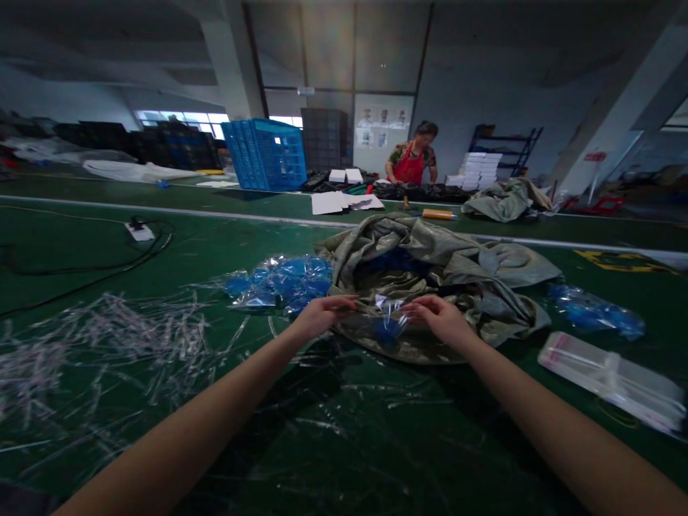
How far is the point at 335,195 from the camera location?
1.401 metres

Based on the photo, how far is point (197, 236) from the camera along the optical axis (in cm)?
93.0

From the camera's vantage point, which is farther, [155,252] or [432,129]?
[432,129]

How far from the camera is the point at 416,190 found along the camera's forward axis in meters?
1.678

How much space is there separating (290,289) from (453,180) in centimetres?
209.9

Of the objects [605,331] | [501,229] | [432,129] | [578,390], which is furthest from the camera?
[432,129]

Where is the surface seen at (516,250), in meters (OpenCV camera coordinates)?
(0.547, -0.031, 0.646)

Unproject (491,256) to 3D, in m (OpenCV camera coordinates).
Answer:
(0.400, -0.007, 0.559)

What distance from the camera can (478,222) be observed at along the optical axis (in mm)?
1236

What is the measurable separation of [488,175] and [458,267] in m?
1.954

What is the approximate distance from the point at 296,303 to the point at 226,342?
0.155 metres

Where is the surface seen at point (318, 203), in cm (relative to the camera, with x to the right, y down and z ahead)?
(-14.3, -42.6, 134.9)

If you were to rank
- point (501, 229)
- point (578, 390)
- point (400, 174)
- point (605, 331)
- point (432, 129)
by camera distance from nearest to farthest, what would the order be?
1. point (578, 390)
2. point (605, 331)
3. point (501, 229)
4. point (432, 129)
5. point (400, 174)

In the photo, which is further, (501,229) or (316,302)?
(501,229)

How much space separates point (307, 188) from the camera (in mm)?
1813

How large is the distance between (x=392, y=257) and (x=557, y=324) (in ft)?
1.544

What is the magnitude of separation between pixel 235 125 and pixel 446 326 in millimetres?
1861

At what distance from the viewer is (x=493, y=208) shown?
1164mm

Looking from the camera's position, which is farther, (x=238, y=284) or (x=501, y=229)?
(x=501, y=229)

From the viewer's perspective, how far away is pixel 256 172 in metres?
1.634

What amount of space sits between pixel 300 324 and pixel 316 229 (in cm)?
75.8

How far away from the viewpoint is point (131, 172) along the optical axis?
1881 millimetres

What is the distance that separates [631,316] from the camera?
0.432 meters
